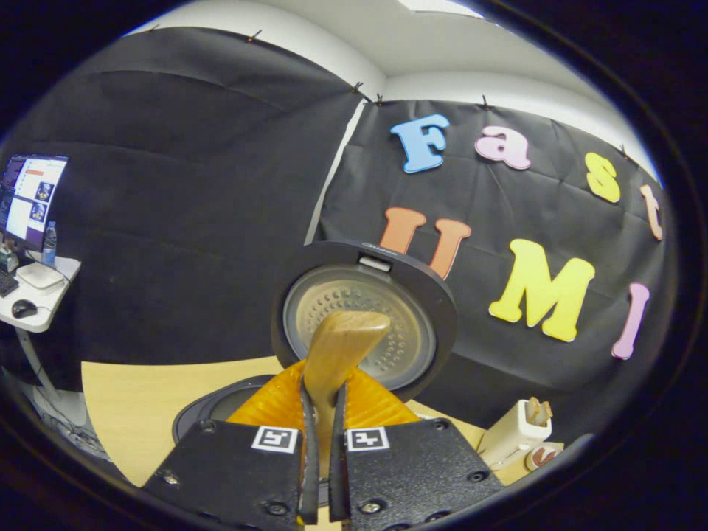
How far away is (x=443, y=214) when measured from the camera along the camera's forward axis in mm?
748

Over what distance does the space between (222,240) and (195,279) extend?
0.25 m

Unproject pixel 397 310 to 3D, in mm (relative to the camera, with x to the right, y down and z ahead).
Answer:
(46, 51, 235)

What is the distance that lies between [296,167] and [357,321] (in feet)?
3.07

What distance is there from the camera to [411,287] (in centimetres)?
21.8

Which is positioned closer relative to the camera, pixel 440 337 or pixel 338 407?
pixel 338 407

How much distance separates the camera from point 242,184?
91.3cm

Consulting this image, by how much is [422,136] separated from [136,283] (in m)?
1.33

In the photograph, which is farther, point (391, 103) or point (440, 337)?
point (391, 103)

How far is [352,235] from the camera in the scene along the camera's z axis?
0.83m

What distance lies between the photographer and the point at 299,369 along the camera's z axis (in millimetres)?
123

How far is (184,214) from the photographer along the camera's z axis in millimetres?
777

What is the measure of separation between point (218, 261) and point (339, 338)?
40.43 inches

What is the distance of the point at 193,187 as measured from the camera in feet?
2.50

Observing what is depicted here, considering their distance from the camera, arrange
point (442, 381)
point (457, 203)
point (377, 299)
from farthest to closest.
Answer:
point (457, 203), point (442, 381), point (377, 299)

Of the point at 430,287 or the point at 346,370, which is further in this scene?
the point at 430,287

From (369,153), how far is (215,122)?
67.4cm

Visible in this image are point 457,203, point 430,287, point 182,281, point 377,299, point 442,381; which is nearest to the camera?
point 430,287

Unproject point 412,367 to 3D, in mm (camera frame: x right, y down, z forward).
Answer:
(69, 127, 237)

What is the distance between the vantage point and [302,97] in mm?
876

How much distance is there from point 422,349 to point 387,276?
97 millimetres

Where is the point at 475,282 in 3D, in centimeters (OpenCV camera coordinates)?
(39.2, 5.9, 68.8)

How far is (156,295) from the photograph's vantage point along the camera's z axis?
755 mm
